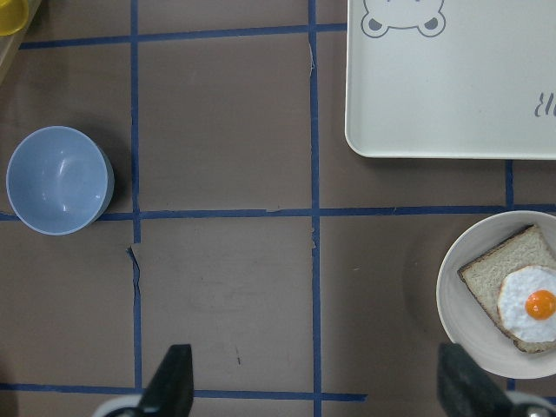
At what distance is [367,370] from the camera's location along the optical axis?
515 millimetres

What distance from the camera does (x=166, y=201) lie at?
539mm

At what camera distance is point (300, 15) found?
0.522m

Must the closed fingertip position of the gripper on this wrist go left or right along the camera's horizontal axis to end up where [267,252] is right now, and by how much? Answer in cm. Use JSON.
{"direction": "left", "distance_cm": 3.0}

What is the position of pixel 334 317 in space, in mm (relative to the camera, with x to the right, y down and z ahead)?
(70, 138, 519)

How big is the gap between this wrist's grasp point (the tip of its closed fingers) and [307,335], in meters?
0.378

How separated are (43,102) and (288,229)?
381 mm

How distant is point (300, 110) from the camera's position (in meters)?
0.523

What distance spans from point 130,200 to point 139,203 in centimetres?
1.3

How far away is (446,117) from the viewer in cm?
50.5

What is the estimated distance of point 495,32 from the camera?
1.639ft

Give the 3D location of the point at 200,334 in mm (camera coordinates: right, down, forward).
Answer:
(-106, 164, 535)

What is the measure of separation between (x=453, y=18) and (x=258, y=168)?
1.016 ft

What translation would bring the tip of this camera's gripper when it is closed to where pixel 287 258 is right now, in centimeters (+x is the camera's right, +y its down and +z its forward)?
(-0.4, 0.5, 36.4)

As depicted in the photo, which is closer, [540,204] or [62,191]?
[540,204]

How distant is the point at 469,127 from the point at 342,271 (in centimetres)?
24.0

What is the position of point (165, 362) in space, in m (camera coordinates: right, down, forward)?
(-0.037, 0.050, 0.131)

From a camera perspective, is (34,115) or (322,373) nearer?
(322,373)

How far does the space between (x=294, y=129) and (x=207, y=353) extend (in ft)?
1.036

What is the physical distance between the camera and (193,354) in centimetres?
53.6

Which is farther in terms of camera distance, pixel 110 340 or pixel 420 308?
pixel 110 340

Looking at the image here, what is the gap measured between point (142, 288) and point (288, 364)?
0.720ft

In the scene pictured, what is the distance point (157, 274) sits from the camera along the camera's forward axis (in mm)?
540

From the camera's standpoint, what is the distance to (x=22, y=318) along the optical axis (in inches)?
21.93

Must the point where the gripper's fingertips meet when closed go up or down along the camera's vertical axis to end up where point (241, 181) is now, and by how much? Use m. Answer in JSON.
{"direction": "up", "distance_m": 0.096}
